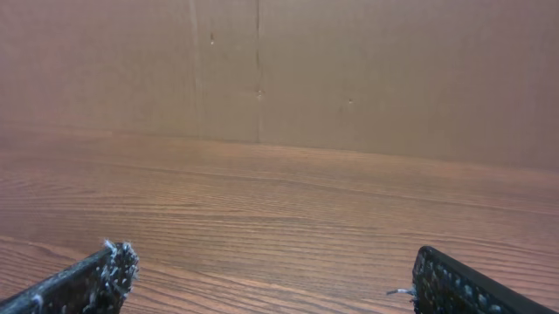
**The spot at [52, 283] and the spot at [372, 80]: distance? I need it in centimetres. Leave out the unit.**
57.8

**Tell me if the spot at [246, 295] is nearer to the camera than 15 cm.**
no

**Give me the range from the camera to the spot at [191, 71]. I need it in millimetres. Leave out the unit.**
625

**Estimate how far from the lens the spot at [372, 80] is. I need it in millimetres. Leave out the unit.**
559

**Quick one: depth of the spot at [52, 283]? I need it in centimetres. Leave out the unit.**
6.5

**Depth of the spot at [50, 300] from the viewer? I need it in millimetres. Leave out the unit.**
61

